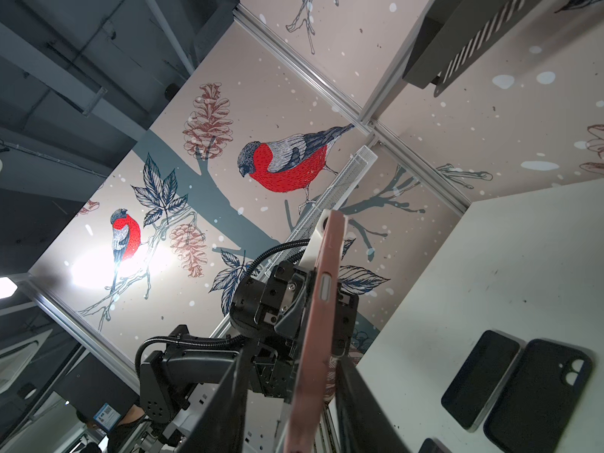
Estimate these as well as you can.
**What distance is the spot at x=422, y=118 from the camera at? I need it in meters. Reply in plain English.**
From the lens, the spot at x=422, y=118 is about 0.692 m away.

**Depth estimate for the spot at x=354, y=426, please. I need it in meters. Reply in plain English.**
From where the picture was taken, the spot at x=354, y=426 is about 0.066 m away.

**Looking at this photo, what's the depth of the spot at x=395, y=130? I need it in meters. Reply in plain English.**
The distance between the lens and the spot at x=395, y=130 is 0.801 m.

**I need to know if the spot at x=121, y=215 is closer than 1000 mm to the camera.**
Yep.

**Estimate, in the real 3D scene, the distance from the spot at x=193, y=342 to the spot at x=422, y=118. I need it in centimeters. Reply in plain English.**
distance from the spot at x=193, y=342 to the spot at x=422, y=118 is roughly 72.9 cm

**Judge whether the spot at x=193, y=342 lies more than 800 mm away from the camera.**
Nope.

